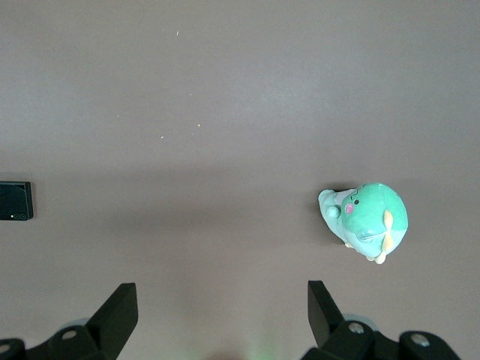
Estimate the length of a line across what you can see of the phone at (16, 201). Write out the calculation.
Physical size ≈ 8.5 cm
Edges: (16, 181), (16, 220)
Apparent size = 220 - 181 = 39 px
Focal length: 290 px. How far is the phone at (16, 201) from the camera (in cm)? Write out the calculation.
Depth = focal length * physical size / apparent size = 290 * 8.5 / 39 = 63.2 cm
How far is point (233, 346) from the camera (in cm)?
69.1
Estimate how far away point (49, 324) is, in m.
0.68
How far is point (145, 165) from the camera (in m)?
0.61
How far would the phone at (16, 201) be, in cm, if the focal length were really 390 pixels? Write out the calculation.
Depth = focal length * physical size / apparent size = 390 * 8.5 / 39 = 85.0 cm
